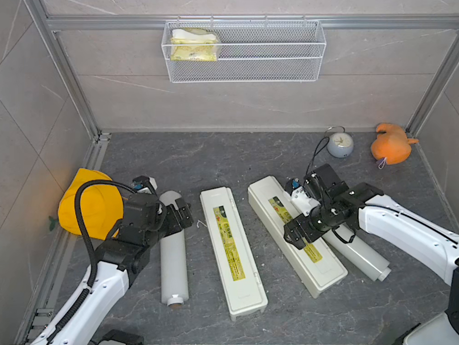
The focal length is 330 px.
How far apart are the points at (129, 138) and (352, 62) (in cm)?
80.6
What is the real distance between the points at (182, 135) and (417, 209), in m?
0.82
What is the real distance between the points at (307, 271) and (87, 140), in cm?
92.4
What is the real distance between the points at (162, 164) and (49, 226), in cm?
38.2
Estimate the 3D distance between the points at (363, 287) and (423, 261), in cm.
40.4
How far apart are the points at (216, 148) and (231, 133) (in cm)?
8.1
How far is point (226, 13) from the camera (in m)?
0.93
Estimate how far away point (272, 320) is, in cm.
82.3
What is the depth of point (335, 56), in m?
1.04
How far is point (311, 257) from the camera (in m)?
0.83
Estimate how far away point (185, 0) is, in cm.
89.7
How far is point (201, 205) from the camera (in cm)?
94.3
